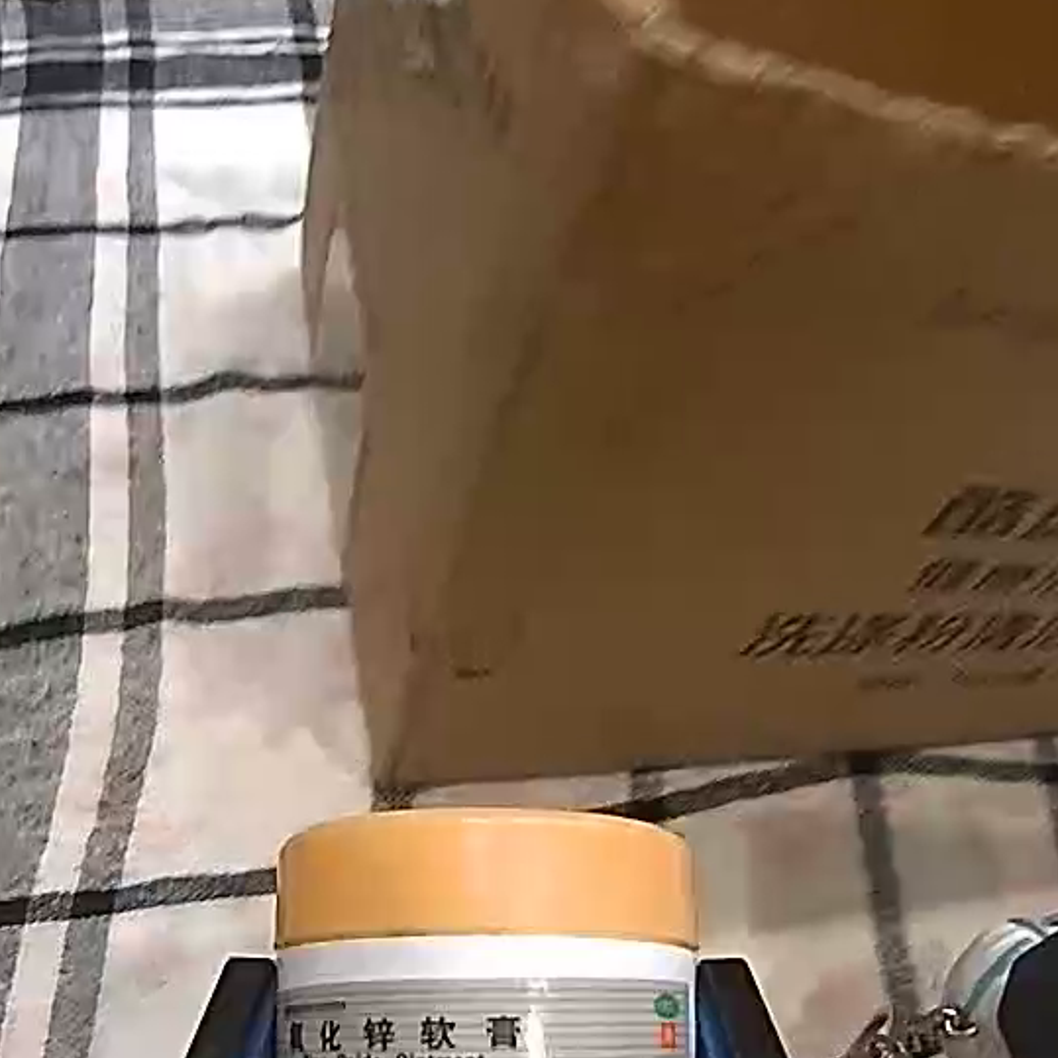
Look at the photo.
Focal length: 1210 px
From end to end, how long is the orange lid? Give it in cm. No need to be exact. Format: JSON
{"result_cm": 4}

How wide does the hand have to open to take the orange lid? Give it in cm. No need to be exact. Format: JSON
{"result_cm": 1}

The jar @ (x=479, y=972) vs the cardboard box, which is nearer the lens? Format: JSON
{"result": "jar"}

How far is the cardboard box @ (x=905, y=299) located from the orange lid @ (x=371, y=876)? Give it in cm. No need to be exact. Format: JSON
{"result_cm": 8}

